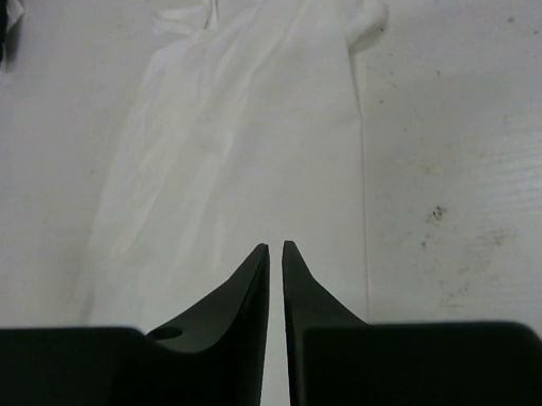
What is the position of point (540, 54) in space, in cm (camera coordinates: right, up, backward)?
(13.5, 7.5, -20.2)

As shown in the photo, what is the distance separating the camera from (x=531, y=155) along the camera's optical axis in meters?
0.199

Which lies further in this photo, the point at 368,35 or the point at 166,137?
the point at 166,137

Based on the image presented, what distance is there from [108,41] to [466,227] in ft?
1.283

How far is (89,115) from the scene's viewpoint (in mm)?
436

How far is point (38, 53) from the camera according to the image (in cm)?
52.1

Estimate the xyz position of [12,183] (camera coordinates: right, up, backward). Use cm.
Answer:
(-31.2, 2.3, -51.7)

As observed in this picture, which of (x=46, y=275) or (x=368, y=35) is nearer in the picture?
(x=368, y=35)

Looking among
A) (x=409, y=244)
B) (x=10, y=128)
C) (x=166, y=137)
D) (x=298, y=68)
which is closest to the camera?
(x=409, y=244)

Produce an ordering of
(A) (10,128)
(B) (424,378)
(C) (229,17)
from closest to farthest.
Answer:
(B) (424,378) < (C) (229,17) < (A) (10,128)

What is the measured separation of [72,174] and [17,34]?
0.264 metres

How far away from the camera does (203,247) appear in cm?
31.9

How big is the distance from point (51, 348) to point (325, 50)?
274 mm

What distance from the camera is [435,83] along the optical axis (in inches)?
9.11

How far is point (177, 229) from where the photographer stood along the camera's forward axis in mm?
338

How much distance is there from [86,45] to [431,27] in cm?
37.3

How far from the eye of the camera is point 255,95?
30.8 centimetres

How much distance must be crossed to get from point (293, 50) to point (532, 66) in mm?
151

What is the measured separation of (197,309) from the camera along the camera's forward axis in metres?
0.091

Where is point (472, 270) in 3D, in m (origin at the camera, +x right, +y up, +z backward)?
(0.103, -0.034, -0.209)

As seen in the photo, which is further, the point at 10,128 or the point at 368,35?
the point at 10,128

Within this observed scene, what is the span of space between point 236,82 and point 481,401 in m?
0.314

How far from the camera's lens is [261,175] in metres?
0.296
